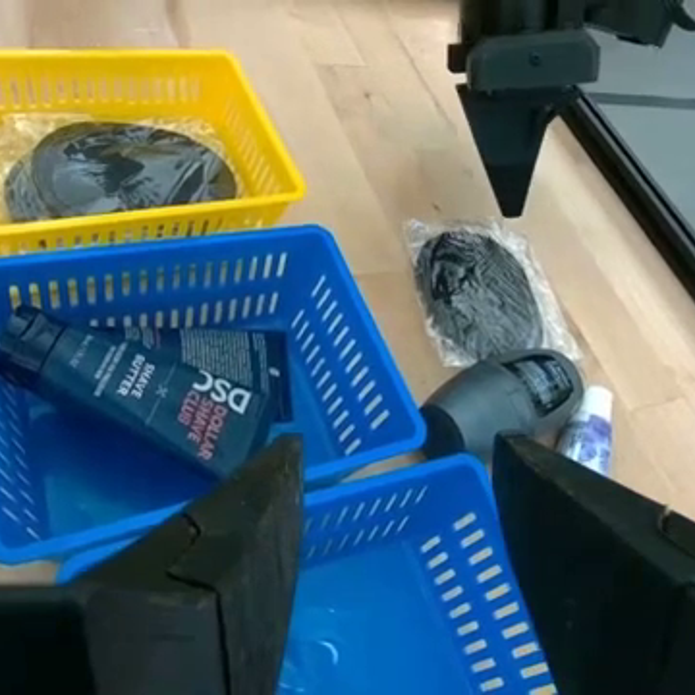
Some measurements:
Q: If one sentence says the dark bottle at (143, 389) is not left of centre and another says the dark bottle at (143, 389) is not right of centre, which sentence is correct, the second or the first?
[a] the second [b] the first
A: a
Q: After a vertical flip of this frame, where would the dark bottle at (143, 389) appear: left or right?
[a] left [b] right
A: a
